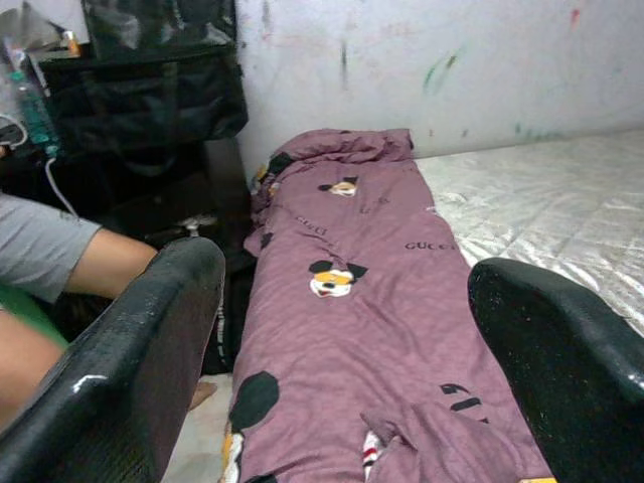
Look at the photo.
**Question:** Out of the spot at pixel (310,328) and the spot at pixel (528,460), which is closer in? Reply in plain English.
**Answer:** Out of the spot at pixel (310,328) and the spot at pixel (528,460), closest to the camera is the spot at pixel (528,460).

**Question:** In this picture, how far from the camera is the spot at pixel (569,307)? Reply in plain English.
**Answer:** The spot at pixel (569,307) appears at a camera distance of 2.6 inches.

**Question:** farther from camera: the spot at pixel (210,300) or the spot at pixel (362,457)? Reply in plain English.
**Answer:** Depth comparison of the spot at pixel (210,300) and the spot at pixel (362,457): the farther is the spot at pixel (362,457).

**Question:** From this vantage point, how far off is the spot at pixel (600,254)? Reply in plain English.
**Answer:** The spot at pixel (600,254) sits 30.7 inches from the camera.

**Question:** Guess how far the spot at pixel (327,253) is from the lens. Reply in plain English.
**Answer:** The spot at pixel (327,253) sits 34.9 inches from the camera.

**Question:** Please estimate how far the spot at pixel (327,253) lies from the spot at pixel (310,328). Reply in plain English.
**Answer:** The estimated distance from the spot at pixel (310,328) to the spot at pixel (327,253) is 9.5 inches.

